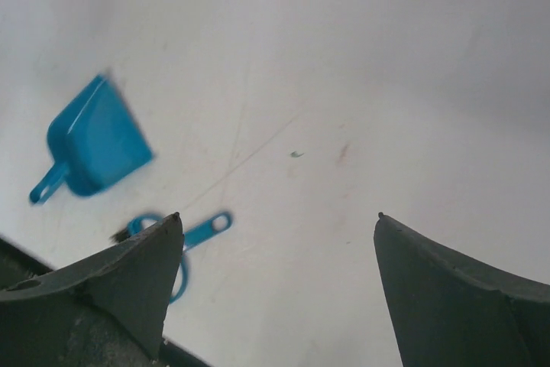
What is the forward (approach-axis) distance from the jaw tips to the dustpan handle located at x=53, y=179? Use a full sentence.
Along the gripper's pointing direction, the dustpan handle located at x=53, y=179 lies ahead of the fingertips by 0.193 m.
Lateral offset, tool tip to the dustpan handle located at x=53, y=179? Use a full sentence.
I need to move sideways to line up with the dustpan handle located at x=53, y=179, and the move is 0.298 m left.
